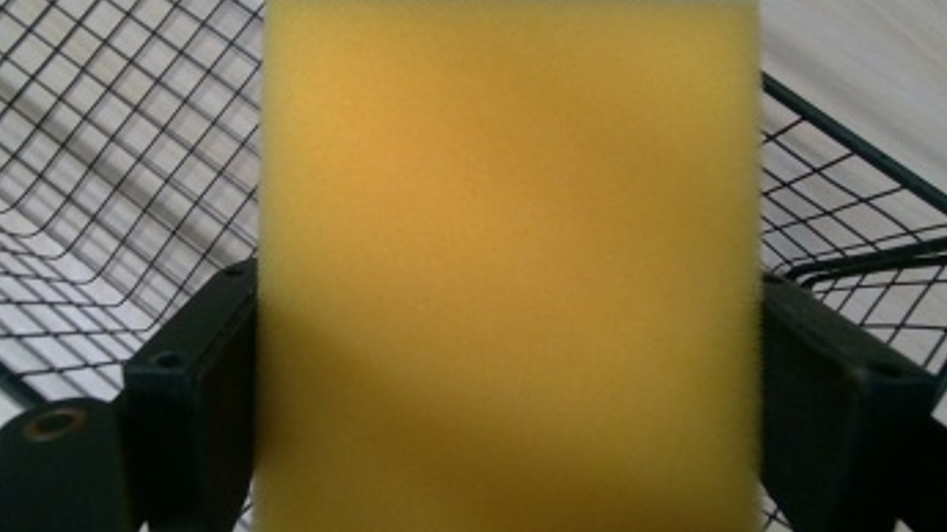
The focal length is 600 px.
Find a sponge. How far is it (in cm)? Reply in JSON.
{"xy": [511, 289], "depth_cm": 7.6}
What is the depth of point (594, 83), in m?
0.075
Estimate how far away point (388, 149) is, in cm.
7.5
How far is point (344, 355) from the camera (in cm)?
7.7
